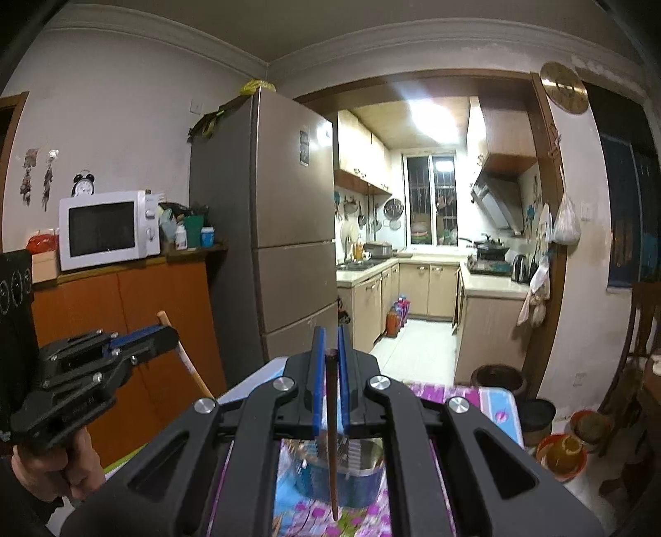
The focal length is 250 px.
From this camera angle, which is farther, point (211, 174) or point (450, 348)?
point (450, 348)

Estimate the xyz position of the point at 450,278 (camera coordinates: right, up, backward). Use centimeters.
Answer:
(141.6, -5.7, -278.4)

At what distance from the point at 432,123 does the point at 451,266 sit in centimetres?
166.5

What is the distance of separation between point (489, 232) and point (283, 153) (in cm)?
279.7

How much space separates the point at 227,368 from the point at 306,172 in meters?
1.068

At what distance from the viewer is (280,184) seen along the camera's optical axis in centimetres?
98.8

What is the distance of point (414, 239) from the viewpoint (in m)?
3.486

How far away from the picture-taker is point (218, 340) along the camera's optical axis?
1.188 m

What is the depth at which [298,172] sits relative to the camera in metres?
1.077

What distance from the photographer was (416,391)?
2.021 ft

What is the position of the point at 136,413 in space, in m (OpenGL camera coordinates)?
(-0.755, -0.543, -0.645)

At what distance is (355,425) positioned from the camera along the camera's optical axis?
0.211ft

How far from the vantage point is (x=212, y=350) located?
1026mm

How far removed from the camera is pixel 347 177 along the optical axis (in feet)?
7.396

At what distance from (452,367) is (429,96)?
2.122 m

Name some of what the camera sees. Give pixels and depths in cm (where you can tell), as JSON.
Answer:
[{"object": "tall fridge", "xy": [285, 231], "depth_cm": 104.3}, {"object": "white microwave", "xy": [108, 229]}, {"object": "orange cabinet", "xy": [124, 331]}]

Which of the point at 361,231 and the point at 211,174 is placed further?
the point at 361,231

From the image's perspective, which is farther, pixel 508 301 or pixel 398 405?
pixel 508 301
